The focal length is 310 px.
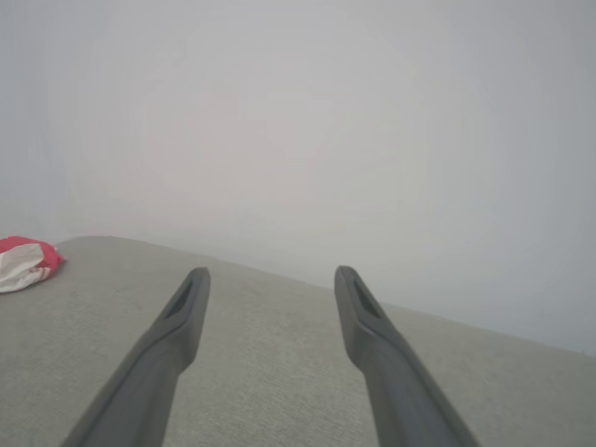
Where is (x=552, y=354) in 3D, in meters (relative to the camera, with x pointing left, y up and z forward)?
(-0.292, -0.150, 0.374)

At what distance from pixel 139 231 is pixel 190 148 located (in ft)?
0.893

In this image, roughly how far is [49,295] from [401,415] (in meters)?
0.495

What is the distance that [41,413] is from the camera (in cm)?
24.5

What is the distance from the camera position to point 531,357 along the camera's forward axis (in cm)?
36.5

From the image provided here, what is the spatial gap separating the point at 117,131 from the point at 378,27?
55.6cm

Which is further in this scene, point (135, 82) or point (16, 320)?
point (135, 82)

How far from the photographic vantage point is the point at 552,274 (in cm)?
50.3

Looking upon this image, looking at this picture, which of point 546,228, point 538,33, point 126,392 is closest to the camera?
point 126,392

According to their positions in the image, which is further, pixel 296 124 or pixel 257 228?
pixel 257 228

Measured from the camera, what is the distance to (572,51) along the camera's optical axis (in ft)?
1.325

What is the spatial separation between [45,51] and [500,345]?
3.221ft

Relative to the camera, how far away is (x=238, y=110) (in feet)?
1.796

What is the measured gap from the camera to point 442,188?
19.79 inches

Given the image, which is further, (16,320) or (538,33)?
(538,33)

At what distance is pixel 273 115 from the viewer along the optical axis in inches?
21.00

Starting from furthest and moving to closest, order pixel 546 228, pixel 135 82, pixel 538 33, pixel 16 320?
1. pixel 135 82
2. pixel 546 228
3. pixel 538 33
4. pixel 16 320

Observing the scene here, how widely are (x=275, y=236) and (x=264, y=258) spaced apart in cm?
6.0

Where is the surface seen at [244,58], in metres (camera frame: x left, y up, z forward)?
(0.091, 0.282, 0.513)

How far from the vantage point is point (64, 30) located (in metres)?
0.588

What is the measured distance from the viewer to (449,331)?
0.393 metres

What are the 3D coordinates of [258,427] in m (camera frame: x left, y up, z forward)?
(0.033, -0.169, 0.252)

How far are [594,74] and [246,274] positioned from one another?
532 millimetres
